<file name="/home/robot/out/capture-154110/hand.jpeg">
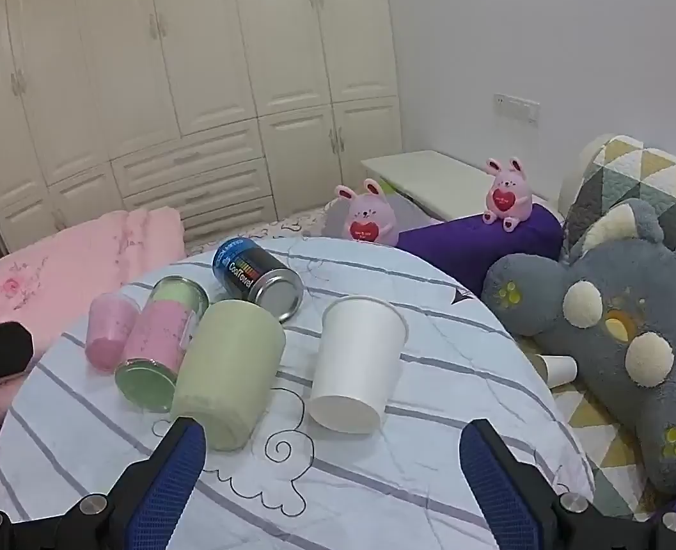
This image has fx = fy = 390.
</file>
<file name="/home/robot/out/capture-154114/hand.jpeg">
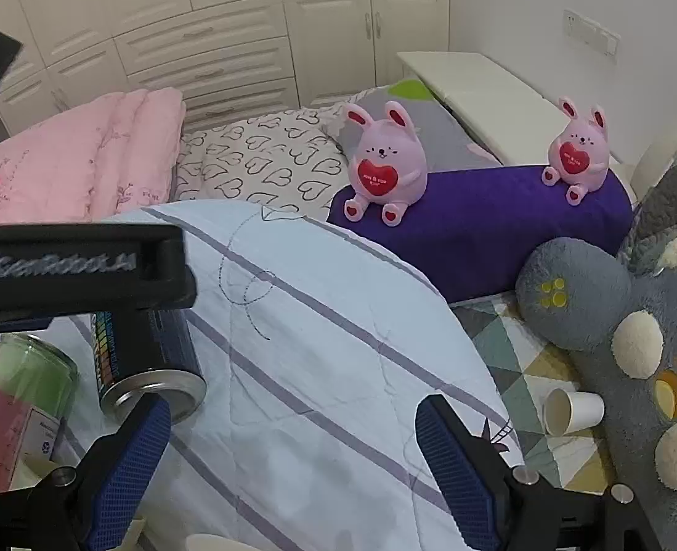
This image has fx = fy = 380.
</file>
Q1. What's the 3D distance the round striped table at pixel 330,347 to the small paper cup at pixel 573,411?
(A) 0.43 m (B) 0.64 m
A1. (A) 0.43 m

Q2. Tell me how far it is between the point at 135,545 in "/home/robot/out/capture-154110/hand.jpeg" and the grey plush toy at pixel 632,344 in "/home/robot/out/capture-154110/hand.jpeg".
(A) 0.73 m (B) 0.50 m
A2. (A) 0.73 m

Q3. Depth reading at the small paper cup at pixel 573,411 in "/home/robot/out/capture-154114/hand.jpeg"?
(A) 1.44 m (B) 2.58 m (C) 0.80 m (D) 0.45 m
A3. (D) 0.45 m

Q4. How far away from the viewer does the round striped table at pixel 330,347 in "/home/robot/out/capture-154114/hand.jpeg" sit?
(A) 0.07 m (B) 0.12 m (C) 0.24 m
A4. (C) 0.24 m

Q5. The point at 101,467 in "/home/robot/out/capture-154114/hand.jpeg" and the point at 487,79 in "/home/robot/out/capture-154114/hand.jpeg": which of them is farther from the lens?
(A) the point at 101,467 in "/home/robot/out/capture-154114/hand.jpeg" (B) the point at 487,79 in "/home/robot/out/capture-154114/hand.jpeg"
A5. (B) the point at 487,79 in "/home/robot/out/capture-154114/hand.jpeg"

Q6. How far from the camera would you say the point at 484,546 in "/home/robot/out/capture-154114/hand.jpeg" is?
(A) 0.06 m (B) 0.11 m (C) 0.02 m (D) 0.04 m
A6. (A) 0.06 m

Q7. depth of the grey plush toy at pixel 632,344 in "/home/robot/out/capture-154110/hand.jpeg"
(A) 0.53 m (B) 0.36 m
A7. (A) 0.53 m

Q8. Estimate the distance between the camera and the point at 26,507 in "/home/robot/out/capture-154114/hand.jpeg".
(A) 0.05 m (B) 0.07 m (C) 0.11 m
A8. (A) 0.05 m

